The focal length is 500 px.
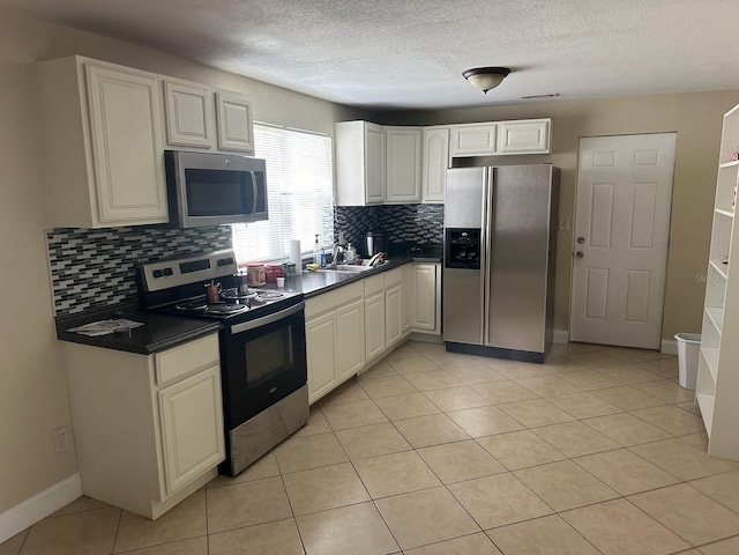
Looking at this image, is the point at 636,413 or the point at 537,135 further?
the point at 537,135

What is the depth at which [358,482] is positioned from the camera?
2623 mm

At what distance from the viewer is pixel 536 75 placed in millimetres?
3490

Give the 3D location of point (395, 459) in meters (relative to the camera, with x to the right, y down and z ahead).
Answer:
(0.15, 1.04, 2.85)

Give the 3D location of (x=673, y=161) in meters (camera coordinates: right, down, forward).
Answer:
(2.67, -1.02, 4.39)

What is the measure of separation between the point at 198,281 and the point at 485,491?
2.01 m

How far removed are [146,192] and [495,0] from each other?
1.82 meters

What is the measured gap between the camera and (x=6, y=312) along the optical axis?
2199 millimetres

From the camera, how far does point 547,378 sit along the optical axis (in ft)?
13.3

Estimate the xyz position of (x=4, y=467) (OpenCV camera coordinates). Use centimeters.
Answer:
(-163, 85, 223)

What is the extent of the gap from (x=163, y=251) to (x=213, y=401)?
97 cm

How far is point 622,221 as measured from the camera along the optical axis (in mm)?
4625

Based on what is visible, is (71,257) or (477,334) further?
(477,334)

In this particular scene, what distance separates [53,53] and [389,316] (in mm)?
3040

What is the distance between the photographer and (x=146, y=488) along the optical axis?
2.31 meters

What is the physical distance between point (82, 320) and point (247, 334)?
0.80 metres

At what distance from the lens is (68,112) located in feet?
7.18

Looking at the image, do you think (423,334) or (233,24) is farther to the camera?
(423,334)

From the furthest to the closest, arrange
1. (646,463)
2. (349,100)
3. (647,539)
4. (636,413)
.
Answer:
(349,100), (636,413), (646,463), (647,539)

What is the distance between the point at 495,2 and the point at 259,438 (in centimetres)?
247

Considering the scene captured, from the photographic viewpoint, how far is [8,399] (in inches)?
88.0

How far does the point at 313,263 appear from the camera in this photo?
428cm

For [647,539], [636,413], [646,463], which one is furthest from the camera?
[636,413]
